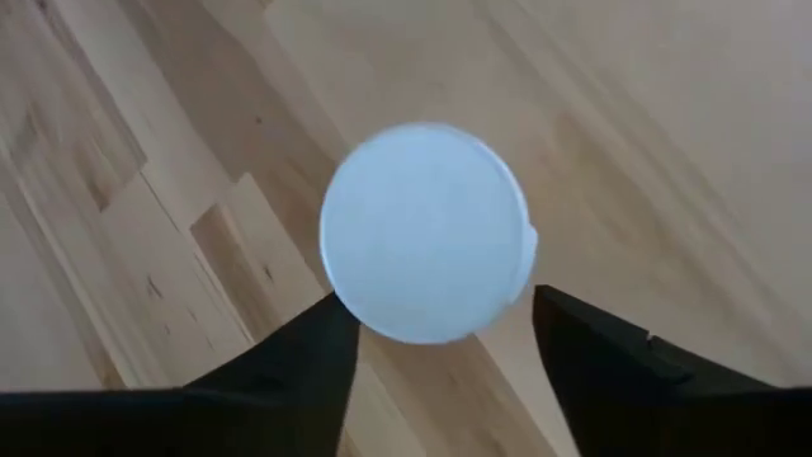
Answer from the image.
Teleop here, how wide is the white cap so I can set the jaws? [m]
About 0.043 m, judging by the image.
